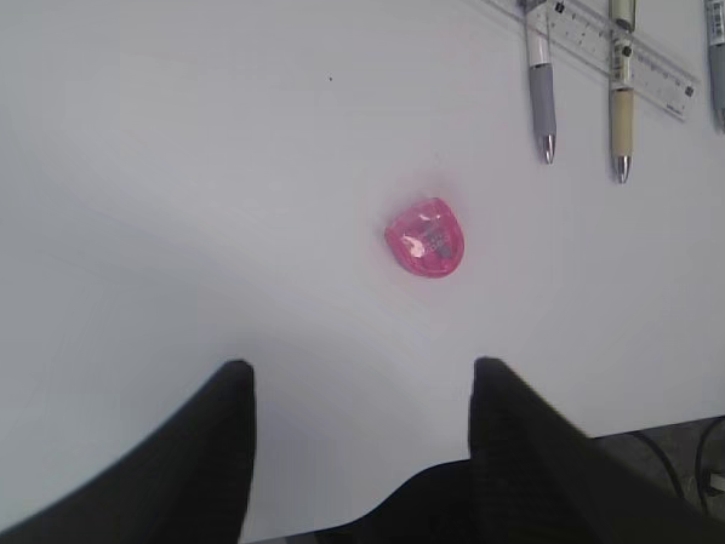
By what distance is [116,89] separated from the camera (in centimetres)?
28.0

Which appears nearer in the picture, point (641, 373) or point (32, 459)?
point (32, 459)

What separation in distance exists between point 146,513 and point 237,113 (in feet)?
0.834

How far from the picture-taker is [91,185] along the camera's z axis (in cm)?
28.1

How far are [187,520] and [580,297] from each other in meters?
0.326

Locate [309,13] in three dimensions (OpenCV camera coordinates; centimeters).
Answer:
(-2.7, -13.3, 30.3)

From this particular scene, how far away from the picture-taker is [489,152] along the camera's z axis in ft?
1.113

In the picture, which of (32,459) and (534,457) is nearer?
(534,457)

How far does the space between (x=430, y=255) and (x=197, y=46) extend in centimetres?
15.8

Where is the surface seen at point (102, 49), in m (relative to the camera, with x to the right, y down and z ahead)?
(-0.122, -0.105, 0.277)

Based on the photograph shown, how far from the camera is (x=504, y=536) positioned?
0.102 m

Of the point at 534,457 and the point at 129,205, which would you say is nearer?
the point at 534,457

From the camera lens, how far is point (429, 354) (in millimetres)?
341

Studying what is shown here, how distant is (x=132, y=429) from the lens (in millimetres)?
298

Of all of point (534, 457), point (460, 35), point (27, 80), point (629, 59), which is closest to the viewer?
point (534, 457)

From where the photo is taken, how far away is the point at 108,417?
0.294 m

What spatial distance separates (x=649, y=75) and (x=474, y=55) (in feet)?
0.372

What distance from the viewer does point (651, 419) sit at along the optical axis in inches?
15.32

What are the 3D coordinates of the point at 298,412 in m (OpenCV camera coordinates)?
(-0.034, 0.075, 0.322)

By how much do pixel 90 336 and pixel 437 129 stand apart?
0.683ft

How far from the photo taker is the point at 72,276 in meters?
0.283

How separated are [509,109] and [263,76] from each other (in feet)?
0.462

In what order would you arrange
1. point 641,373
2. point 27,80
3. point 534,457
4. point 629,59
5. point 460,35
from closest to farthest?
point 534,457, point 27,80, point 460,35, point 629,59, point 641,373
